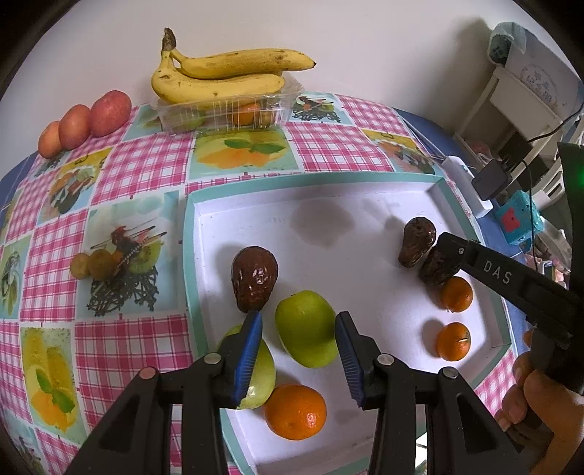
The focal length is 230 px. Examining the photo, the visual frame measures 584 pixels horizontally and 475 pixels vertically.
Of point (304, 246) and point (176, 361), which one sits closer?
point (176, 361)

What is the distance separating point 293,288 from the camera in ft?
0.56

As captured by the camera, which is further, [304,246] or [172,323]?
[304,246]

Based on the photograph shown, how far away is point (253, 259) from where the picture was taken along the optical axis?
14.2cm

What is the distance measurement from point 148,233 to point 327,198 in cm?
17.5

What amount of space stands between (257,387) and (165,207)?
17.5cm

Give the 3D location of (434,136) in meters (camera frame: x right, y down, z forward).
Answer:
(0.310, -0.271, 0.379)

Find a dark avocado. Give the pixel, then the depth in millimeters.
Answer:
(254, 278), 139 millimeters

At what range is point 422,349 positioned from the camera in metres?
0.17

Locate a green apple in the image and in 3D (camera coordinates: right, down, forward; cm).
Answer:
(306, 328), at (0.5, 3.6, 10.9)

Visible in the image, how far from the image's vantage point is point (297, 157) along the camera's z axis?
9.24 inches

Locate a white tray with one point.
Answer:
(365, 197)

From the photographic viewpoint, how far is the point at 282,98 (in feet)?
0.72

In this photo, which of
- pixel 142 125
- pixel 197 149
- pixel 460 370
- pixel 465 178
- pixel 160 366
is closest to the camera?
pixel 160 366

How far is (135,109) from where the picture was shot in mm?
261

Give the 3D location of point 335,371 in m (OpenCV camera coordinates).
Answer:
(0.030, 0.085, 0.150)

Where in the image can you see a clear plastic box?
(226, 113)

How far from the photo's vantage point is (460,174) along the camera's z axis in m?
0.28

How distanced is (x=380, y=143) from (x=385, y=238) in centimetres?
18.7

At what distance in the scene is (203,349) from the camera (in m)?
0.12

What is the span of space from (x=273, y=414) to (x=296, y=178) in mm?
180
